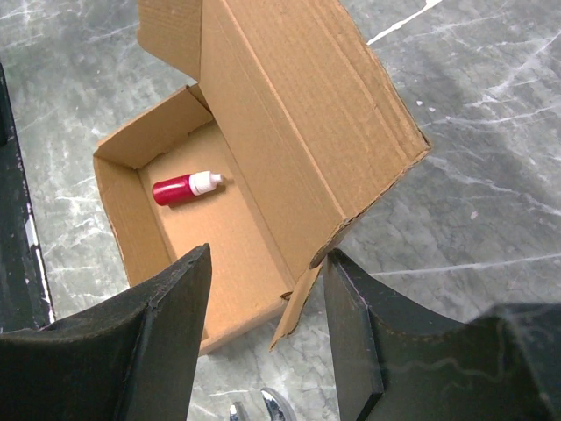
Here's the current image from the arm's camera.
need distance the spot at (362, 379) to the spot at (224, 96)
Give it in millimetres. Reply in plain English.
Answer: Measured in 3D, the distance from the spot at (362, 379) to the spot at (224, 96) is 209 millimetres.
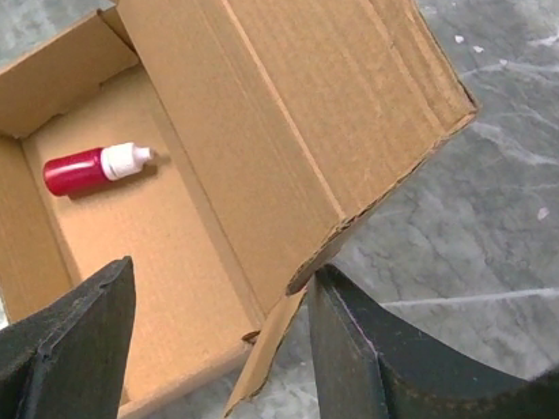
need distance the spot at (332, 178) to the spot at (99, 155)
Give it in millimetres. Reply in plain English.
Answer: Measured in 3D, the distance from the spot at (332, 178) to the spot at (99, 155) is 188 millimetres.
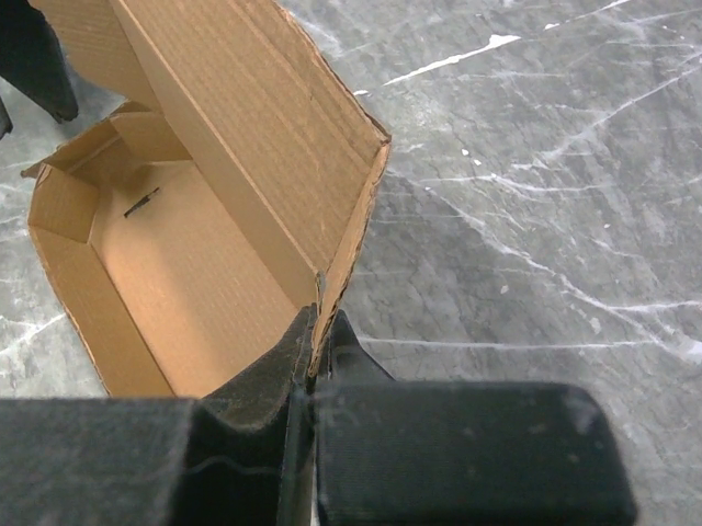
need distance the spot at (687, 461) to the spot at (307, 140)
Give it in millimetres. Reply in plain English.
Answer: Measured in 3D, the distance from the spot at (687, 461) to the spot at (307, 140) is 269 millimetres.
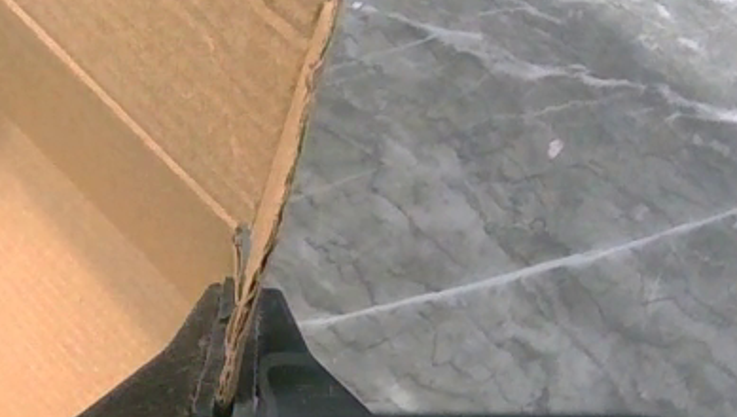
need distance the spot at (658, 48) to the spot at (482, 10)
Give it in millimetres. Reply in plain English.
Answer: Measured in 3D, the distance from the spot at (658, 48) to the spot at (482, 10) is 54 millimetres.
